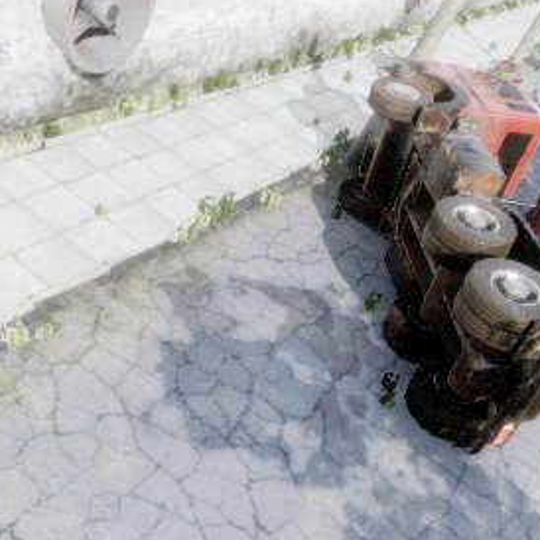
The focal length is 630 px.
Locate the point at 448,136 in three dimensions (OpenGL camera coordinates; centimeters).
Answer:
(307, 226, -1143)

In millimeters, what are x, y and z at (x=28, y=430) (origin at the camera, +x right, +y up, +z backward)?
(-2946, -1967, -7367)

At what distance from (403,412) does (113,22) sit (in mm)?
8526

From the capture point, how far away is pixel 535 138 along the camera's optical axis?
1353 cm

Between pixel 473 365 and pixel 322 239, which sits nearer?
pixel 473 365

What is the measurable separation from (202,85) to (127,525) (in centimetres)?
1242

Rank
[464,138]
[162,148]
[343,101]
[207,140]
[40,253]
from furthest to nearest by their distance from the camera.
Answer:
[343,101] > [207,140] > [162,148] > [464,138] > [40,253]

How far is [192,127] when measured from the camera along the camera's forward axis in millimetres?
14809

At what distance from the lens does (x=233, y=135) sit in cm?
1525

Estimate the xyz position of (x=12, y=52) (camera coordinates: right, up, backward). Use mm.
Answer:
(-4464, 3706, -11004)

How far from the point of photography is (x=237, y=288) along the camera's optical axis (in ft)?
35.8

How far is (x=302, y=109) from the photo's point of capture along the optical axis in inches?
705

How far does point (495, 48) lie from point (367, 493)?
27.8m

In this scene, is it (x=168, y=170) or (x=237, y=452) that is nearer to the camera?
(x=237, y=452)

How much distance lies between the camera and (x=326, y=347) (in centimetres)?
1058

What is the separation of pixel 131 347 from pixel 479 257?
5314mm

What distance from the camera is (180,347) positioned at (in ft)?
30.7

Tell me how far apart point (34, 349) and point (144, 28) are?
7.11 meters

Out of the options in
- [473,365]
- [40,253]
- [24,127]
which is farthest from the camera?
[24,127]

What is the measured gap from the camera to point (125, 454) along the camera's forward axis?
761cm

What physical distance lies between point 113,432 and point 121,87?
28.9ft

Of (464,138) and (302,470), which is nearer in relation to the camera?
(302,470)

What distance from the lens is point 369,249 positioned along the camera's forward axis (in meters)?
13.5
